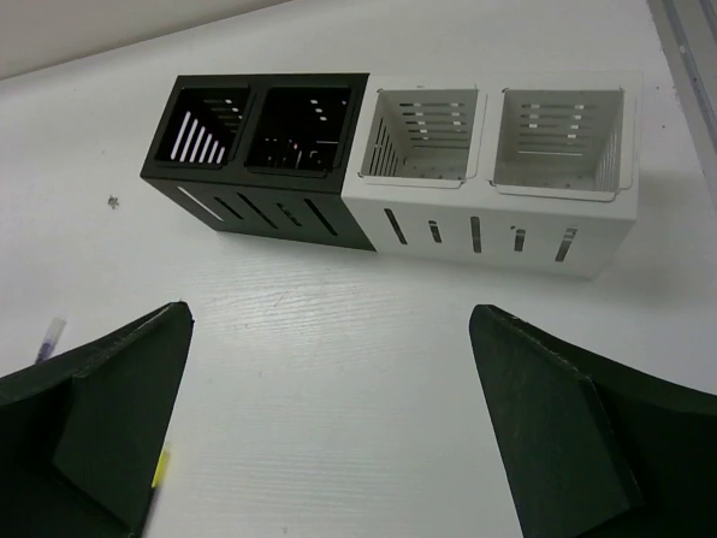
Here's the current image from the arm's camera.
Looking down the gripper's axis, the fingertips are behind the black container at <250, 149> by 0.228 metres.
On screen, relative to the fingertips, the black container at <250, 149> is higher.
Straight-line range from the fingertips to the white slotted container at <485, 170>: 0.207 metres.
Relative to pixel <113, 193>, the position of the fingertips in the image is lower.
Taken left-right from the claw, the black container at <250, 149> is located 0.064 metres left.
